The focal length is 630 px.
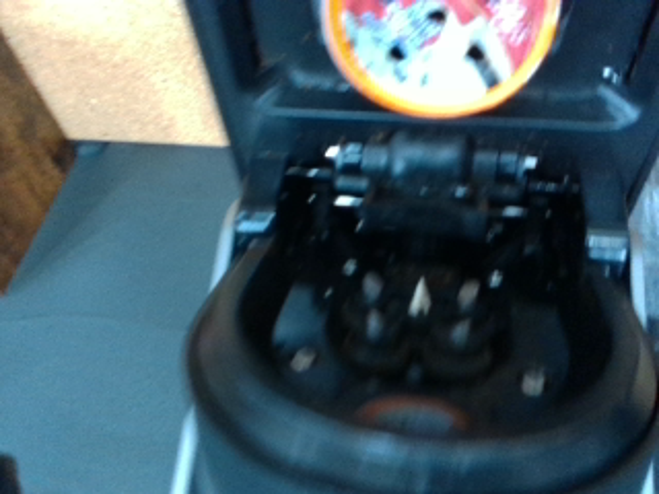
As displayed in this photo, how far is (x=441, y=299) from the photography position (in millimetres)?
148

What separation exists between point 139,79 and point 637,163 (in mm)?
460

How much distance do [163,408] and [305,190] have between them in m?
0.294

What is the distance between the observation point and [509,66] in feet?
0.462

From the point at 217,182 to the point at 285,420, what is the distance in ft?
1.542

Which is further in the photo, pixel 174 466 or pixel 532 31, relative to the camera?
pixel 174 466

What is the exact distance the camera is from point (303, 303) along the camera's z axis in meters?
0.164

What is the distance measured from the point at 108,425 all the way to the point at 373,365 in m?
0.352

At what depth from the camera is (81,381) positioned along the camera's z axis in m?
0.453

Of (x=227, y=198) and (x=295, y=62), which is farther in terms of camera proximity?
(x=227, y=198)

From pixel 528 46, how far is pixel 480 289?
0.056 m

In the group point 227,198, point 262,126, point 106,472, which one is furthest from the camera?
point 227,198

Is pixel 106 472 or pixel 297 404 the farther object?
pixel 106 472

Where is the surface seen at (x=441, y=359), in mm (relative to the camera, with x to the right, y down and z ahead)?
(22, 24, 135)

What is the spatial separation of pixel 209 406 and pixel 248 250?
59 millimetres

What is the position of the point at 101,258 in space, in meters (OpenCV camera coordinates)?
(-0.197, 0.010, 0.524)

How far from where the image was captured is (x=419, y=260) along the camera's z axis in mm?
174

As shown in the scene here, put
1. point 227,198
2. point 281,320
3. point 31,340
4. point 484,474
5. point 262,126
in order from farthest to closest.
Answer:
1. point 227,198
2. point 31,340
3. point 262,126
4. point 281,320
5. point 484,474

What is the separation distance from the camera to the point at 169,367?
0.456 m

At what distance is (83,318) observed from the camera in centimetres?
48.9

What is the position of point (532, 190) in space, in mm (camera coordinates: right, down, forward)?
(57, -16, 186)

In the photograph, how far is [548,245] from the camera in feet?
0.614

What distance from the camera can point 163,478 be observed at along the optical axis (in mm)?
411
